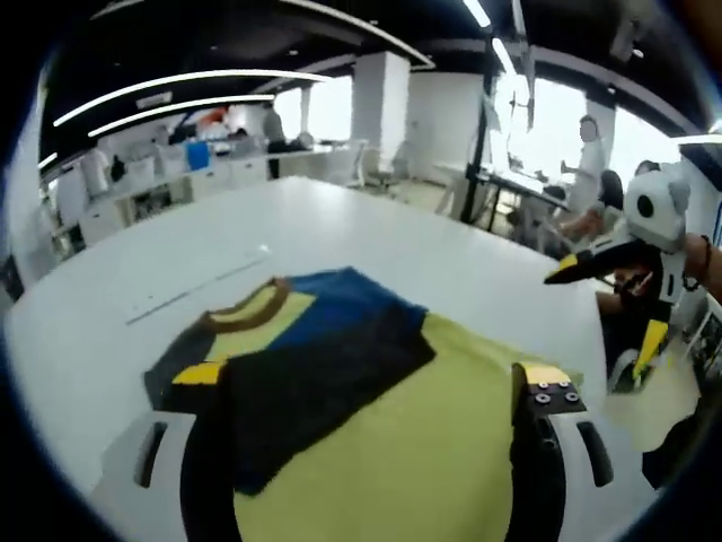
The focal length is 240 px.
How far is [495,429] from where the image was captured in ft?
0.517

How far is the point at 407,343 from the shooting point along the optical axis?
0.248 m

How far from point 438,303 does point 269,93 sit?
287.84 inches

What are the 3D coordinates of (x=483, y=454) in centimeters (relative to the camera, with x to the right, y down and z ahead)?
(9.6, 16.0, 13.8)

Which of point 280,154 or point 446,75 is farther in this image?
point 446,75

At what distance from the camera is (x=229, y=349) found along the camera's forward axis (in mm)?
216

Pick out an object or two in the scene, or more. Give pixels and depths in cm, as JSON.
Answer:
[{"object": "template", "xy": [201, 291], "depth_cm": 29.7}, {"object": "bench", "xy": [372, 232], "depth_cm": 51.3}, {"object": "garment", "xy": [305, 350], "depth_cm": 23.1}]

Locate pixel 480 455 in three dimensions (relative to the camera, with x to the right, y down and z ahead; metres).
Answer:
(0.093, 0.160, 0.138)

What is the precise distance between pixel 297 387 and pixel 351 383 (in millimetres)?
51

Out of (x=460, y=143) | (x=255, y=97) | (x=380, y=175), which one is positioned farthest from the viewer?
(x=255, y=97)

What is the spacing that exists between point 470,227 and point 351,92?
4.989m

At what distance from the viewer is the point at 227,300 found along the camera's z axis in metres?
0.289

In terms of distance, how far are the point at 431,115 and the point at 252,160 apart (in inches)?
139.94

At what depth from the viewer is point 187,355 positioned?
195 mm

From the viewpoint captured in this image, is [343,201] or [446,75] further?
[446,75]

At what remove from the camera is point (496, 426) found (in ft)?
0.526

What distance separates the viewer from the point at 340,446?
0.150 metres

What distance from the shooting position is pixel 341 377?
0.680 ft
